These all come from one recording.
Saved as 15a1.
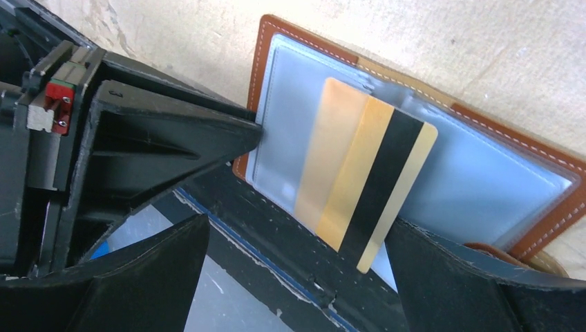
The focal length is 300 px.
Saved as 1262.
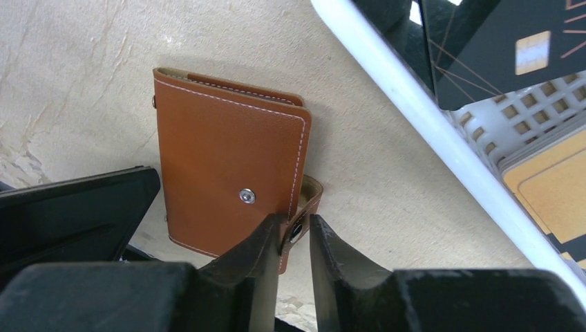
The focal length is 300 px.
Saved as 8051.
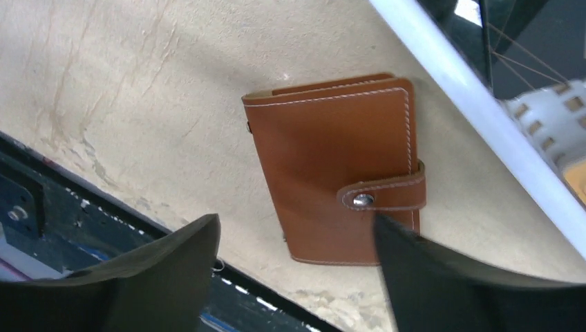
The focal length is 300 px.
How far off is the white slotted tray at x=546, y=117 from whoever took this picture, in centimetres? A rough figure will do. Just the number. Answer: 12
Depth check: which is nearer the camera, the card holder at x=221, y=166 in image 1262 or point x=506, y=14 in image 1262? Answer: point x=506, y=14 in image 1262
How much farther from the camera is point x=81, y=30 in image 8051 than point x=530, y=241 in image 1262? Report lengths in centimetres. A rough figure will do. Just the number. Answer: 5
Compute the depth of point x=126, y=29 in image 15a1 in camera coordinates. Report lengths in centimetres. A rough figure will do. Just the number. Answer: 22
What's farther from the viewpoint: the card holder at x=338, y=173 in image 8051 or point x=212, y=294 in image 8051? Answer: point x=212, y=294 in image 8051
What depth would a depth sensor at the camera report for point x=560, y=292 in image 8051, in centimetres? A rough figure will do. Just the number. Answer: 4
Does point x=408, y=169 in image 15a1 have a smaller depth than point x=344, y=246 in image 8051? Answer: yes
